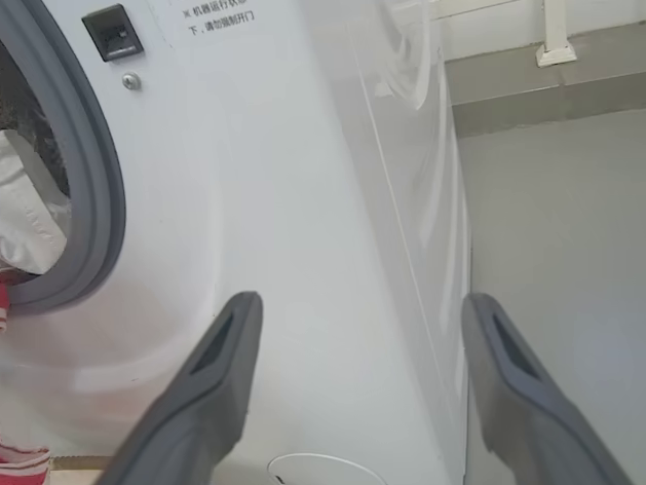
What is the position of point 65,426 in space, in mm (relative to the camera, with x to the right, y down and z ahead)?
(-223, 159, 447)

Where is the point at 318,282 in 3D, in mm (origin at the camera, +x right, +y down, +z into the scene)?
(-2, 20, 257)

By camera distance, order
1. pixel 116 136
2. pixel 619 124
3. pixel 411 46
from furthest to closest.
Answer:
pixel 619 124, pixel 411 46, pixel 116 136

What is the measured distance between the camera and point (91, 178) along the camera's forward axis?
27.1cm

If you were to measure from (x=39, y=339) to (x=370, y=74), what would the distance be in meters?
0.326

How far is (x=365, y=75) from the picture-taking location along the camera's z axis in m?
0.231

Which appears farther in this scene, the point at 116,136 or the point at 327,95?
the point at 116,136

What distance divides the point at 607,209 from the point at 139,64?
2.096ft

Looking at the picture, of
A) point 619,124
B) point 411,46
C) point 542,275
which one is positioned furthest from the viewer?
point 619,124

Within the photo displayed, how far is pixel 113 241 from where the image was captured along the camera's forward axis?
303 millimetres

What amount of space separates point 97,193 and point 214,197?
0.258 feet

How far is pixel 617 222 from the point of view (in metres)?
0.634

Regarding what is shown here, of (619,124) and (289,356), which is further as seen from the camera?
(619,124)

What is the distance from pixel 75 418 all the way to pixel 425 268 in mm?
317

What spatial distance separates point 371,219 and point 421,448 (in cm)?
19.2

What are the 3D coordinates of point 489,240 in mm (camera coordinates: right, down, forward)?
(230, -2, 687)

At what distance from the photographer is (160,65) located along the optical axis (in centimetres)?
21.7

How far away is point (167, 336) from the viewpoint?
341mm

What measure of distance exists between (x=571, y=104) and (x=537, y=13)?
183mm

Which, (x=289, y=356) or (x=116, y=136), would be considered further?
(x=289, y=356)

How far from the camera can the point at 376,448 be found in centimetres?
35.5

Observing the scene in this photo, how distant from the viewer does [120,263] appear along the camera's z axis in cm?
31.5

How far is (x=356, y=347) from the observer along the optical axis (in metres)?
0.285
